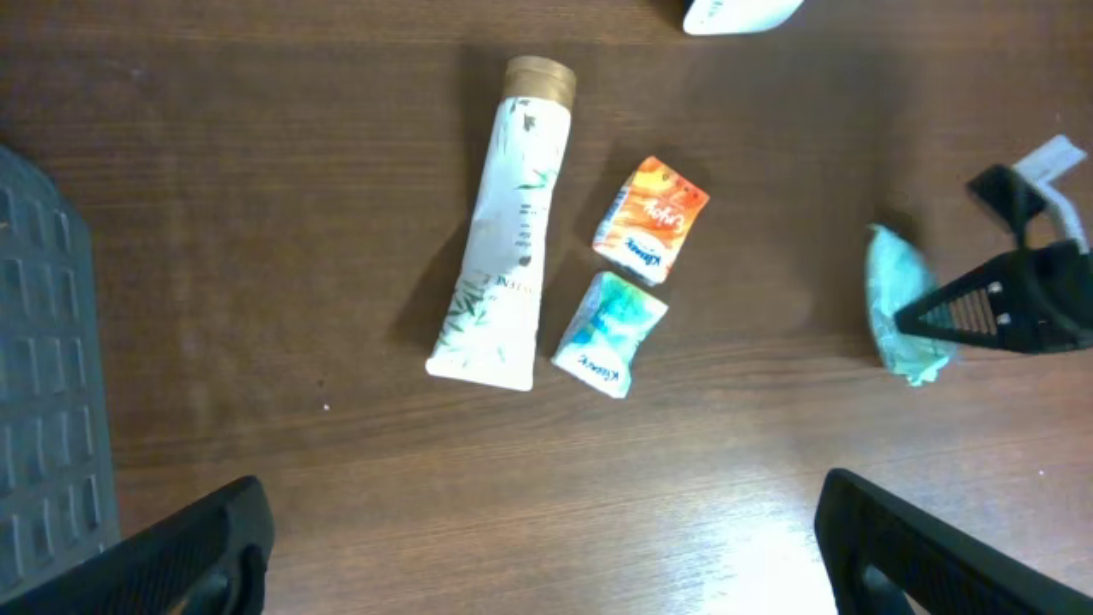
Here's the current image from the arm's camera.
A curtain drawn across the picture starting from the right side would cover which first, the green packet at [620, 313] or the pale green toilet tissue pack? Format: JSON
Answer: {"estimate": "the pale green toilet tissue pack"}
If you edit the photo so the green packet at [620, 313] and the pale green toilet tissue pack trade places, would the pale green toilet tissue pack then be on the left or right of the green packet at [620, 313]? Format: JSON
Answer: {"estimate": "left"}
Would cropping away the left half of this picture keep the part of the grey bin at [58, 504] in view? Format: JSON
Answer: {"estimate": "no"}
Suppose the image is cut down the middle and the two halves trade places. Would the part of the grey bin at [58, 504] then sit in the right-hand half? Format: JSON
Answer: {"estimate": "yes"}
